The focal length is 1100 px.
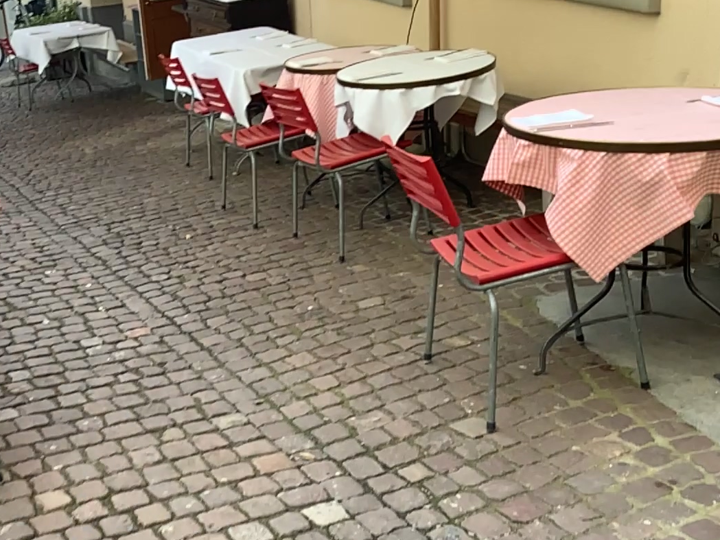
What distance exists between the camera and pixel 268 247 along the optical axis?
497cm

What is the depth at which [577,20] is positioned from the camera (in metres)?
5.02

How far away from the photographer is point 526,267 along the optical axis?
9.79 feet

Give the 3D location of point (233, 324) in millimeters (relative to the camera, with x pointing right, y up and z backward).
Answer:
(-472, -202, -4048)

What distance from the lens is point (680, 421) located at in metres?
2.99

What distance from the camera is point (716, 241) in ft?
13.9

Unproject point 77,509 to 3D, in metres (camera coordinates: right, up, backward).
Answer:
(-0.72, -0.61, -2.74)

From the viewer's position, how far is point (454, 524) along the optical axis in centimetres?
260

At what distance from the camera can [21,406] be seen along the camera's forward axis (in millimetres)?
3383

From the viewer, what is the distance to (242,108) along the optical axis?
4905 mm

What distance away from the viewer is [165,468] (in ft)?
9.68

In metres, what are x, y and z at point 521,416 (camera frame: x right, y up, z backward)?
(0.44, -0.41, -3.11)

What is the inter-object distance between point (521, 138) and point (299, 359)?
106 centimetres

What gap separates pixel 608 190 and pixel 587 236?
0.14 m
